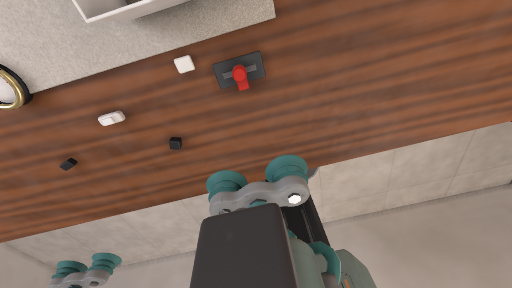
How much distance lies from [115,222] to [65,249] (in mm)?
753

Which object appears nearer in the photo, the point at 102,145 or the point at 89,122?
the point at 89,122

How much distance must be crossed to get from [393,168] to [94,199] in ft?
6.456

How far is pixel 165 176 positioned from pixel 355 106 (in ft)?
1.743

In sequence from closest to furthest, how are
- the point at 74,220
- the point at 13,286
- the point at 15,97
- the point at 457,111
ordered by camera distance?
1. the point at 15,97
2. the point at 457,111
3. the point at 74,220
4. the point at 13,286

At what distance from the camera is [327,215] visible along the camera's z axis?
1.968 metres

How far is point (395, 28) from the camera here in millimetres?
376

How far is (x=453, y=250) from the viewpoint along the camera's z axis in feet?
5.186

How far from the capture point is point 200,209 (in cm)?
177.4

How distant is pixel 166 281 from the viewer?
1970 millimetres

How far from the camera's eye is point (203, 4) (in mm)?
327

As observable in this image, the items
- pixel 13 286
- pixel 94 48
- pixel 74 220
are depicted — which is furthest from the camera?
pixel 13 286

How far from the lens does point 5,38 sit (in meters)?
0.334

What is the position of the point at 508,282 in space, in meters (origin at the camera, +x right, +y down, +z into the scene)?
(1.769, 0.970, 1.362)

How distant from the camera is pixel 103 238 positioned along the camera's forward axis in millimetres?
1917

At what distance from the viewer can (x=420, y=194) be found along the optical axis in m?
1.882

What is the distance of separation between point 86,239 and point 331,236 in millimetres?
2404

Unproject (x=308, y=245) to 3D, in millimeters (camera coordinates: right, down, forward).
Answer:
(25, 49, 93)

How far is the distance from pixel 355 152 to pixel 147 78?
54.6cm

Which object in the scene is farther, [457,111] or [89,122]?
[457,111]

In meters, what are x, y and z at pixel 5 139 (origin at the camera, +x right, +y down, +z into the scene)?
(-0.578, -0.010, 0.449)
